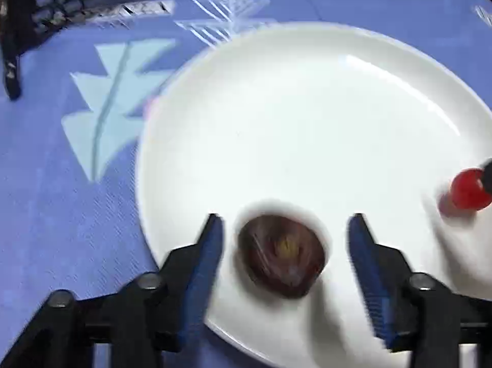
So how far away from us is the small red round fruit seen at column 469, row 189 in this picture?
About 172 mm.
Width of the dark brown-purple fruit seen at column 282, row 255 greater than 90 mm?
No.
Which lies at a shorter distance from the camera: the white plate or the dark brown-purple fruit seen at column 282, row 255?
The dark brown-purple fruit.
